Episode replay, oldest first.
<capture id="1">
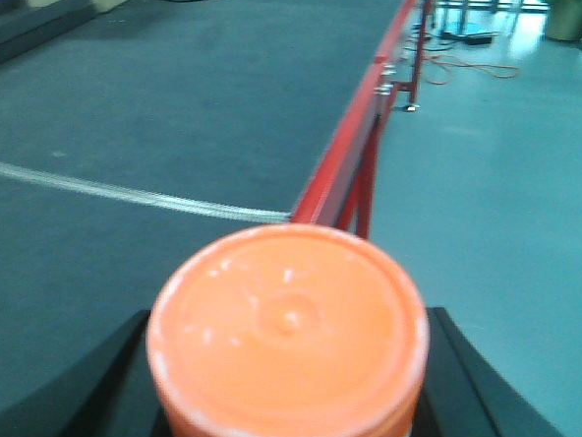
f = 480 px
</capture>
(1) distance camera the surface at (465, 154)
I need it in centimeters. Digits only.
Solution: 210.8
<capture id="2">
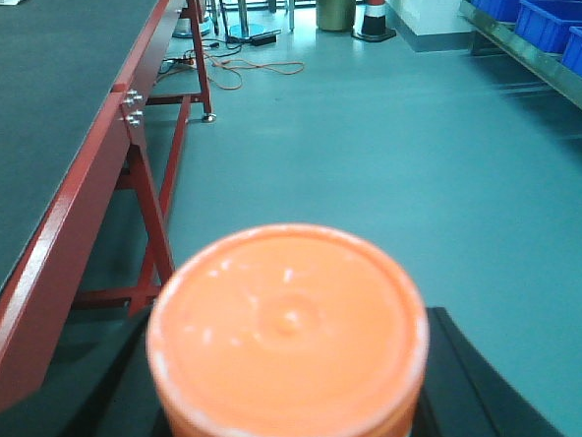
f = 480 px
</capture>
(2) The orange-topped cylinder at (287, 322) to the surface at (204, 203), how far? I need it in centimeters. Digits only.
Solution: 180.1
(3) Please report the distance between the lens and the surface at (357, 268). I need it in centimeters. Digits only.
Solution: 9.8
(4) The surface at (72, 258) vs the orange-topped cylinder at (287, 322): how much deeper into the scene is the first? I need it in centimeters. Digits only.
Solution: 53.6
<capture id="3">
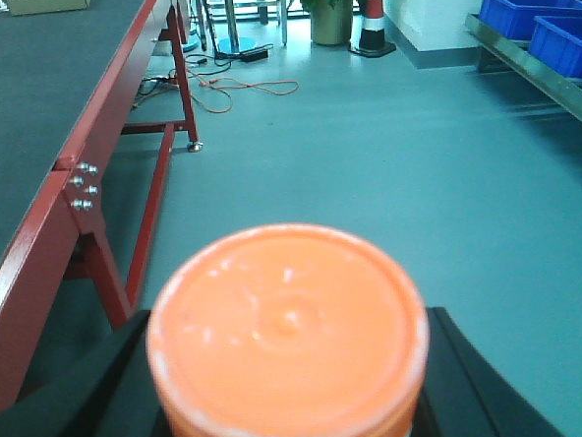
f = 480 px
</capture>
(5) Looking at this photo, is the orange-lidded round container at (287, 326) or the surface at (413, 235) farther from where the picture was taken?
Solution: surface at (413, 235)
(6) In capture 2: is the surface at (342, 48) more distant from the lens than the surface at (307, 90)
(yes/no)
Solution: Yes
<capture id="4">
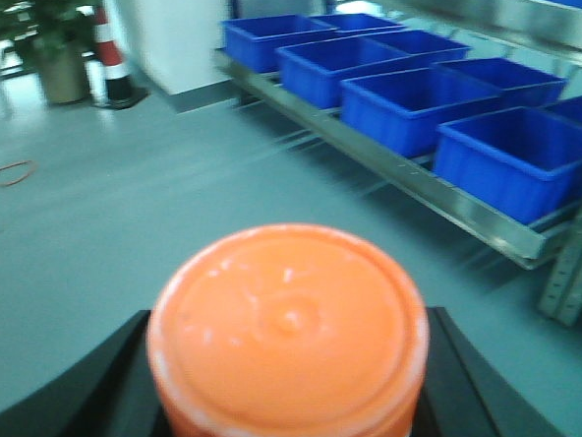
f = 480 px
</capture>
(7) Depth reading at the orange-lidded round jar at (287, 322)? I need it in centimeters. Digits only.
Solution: 9.1
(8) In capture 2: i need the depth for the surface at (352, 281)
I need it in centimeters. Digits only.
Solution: 9.6
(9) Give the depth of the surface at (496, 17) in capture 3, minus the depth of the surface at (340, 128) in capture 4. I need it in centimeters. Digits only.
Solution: 35.9
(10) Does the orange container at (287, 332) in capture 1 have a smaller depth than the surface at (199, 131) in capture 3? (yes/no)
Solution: Yes
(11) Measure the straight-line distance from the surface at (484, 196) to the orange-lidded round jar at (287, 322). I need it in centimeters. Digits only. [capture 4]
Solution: 149.1
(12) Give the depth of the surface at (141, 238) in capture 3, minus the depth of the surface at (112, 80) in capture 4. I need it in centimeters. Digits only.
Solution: -94.6
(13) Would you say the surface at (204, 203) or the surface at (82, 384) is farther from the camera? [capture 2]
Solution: surface at (204, 203)
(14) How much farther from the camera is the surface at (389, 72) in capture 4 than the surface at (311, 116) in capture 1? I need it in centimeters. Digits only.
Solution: 109.1
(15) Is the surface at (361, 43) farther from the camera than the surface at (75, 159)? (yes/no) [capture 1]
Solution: Yes
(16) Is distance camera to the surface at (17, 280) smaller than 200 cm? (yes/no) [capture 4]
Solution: Yes
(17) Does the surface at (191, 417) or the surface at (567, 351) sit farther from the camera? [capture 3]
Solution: surface at (567, 351)
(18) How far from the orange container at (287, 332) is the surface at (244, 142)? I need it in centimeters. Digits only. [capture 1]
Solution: 76.0
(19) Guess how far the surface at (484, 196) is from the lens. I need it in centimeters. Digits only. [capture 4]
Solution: 146.2
